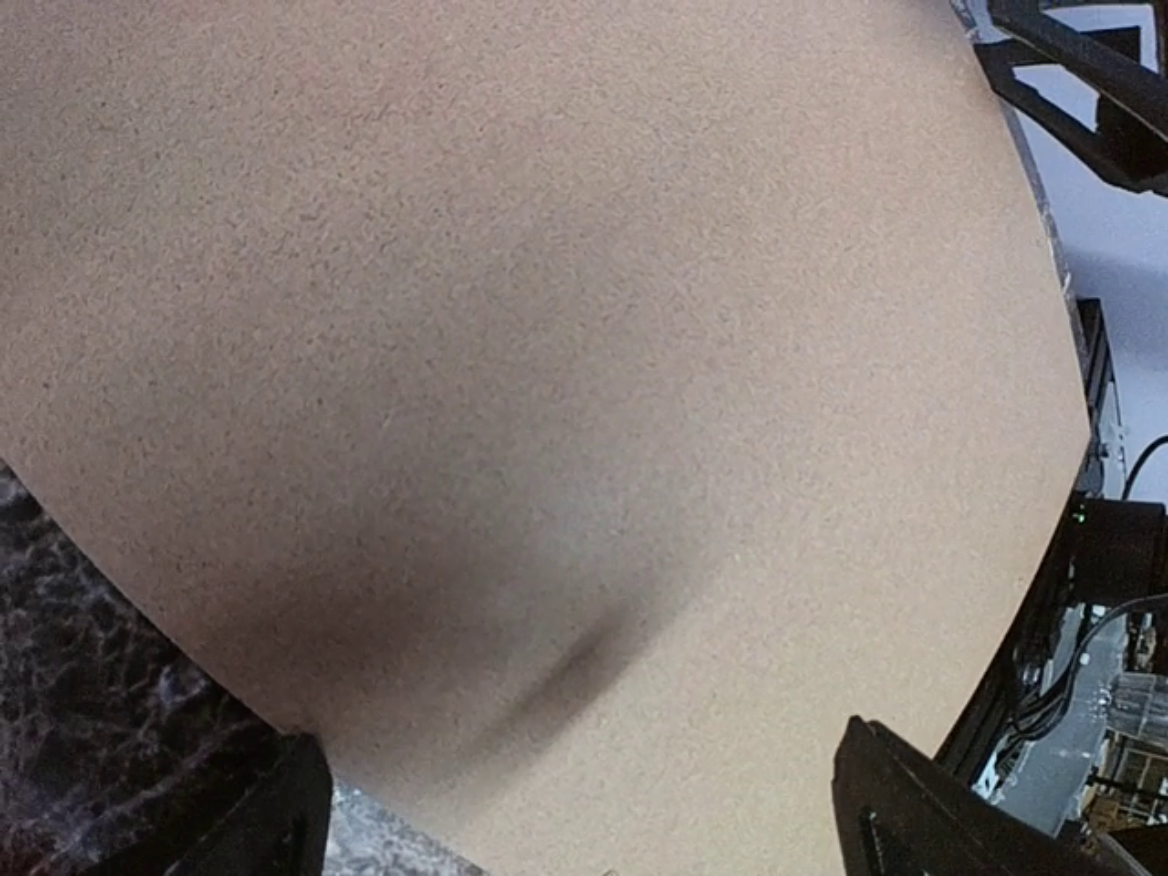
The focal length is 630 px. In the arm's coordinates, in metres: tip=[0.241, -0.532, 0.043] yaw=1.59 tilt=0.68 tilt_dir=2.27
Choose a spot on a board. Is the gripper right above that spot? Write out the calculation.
Board: at (548, 365)
Spot straight below the gripper: (515, 717)
Error right in the picture ≈ 0.007 m
Error up in the picture ≈ 0.067 m
Picture right, in the arm's axes = (cos(yaw), sin(yaw)) = (cos(1.59), sin(1.59)) = (-0.019, 1.000)
Picture up, in the arm's axes = (-sin(yaw), cos(yaw)) = (-1.000, -0.019)
Move = error right × picture right + error up × picture up = 0.007 × (-0.019, 1.000) + 0.067 × (-1.000, -0.019) = (-0.067, 0.006) m
New position = tip + move = (0.241, -0.532) + (-0.067, 0.006) = (0.174, -0.526) m
Distance to move = √((-0.067)² + 0.006²) = 0.067 m
Lined up (within 0.02 m)? 0.067 ≥ 0.02, so no
